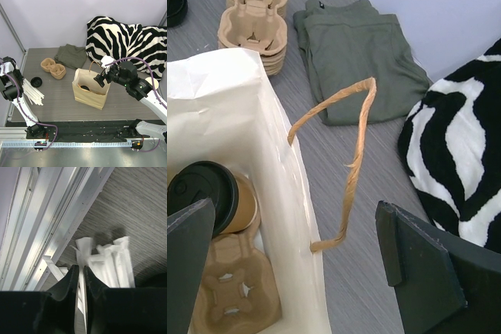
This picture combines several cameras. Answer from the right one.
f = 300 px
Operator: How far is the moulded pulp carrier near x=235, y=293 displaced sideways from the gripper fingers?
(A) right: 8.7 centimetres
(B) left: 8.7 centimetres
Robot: (B) left: 8.7 centimetres
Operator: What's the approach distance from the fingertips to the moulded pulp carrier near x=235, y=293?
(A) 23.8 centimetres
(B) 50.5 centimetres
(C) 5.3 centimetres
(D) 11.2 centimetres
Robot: (C) 5.3 centimetres
